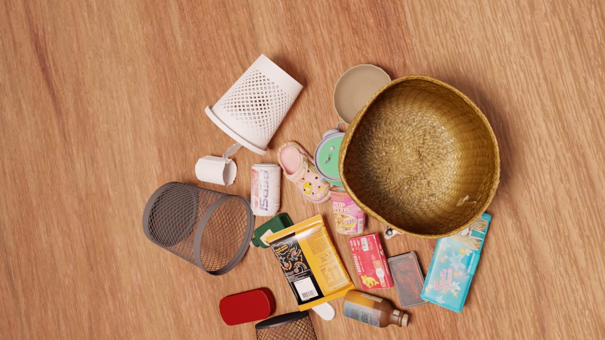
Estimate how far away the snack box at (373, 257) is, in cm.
106.3
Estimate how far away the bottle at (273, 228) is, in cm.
118.0
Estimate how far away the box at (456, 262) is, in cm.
97.0
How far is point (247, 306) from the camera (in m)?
1.214
